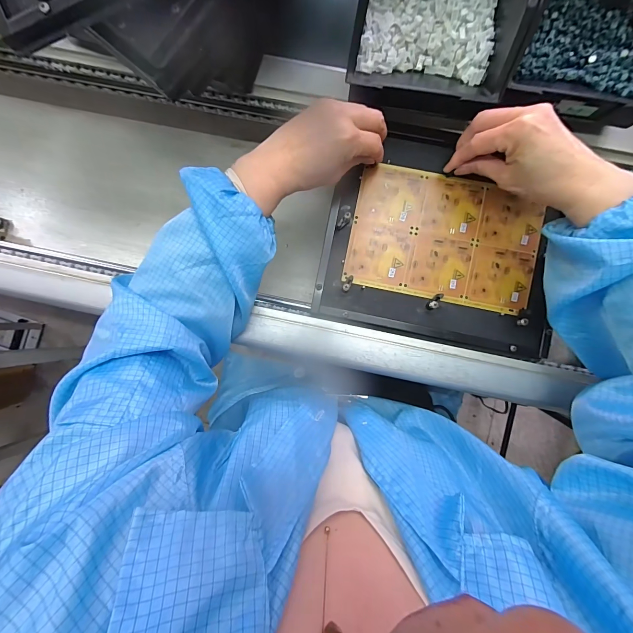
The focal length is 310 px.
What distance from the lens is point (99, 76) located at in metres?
0.387

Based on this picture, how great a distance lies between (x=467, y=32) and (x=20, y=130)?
626mm

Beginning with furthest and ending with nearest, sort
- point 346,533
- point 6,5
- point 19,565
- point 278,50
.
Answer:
1. point 278,50
2. point 6,5
3. point 346,533
4. point 19,565

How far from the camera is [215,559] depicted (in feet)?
0.512

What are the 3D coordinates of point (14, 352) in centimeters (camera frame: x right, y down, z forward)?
(-60.8, 7.2, 62.2)

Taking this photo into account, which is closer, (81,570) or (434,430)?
(81,570)

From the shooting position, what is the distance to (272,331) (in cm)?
35.9

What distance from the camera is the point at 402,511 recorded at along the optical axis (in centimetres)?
21.2

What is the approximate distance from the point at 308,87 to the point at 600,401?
44.0 centimetres

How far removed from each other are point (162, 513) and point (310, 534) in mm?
90

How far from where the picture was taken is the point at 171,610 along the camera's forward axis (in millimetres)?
138

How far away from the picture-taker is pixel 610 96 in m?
0.308

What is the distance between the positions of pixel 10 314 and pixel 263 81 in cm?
131.2

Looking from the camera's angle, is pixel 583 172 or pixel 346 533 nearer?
pixel 346 533

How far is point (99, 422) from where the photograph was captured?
0.718 feet

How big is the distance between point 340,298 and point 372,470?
18.4cm

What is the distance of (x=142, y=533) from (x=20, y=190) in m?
0.589

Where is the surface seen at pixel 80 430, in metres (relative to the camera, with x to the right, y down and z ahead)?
(-0.162, 0.078, 0.213)

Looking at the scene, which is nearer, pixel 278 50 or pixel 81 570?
pixel 81 570

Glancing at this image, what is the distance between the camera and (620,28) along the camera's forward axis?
13.31 inches

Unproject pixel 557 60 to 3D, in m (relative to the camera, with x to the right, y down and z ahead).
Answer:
(0.244, -0.260, 0.324)

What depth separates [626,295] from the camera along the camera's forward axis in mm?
259

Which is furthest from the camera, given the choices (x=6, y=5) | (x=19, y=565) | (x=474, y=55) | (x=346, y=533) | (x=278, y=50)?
(x=278, y=50)
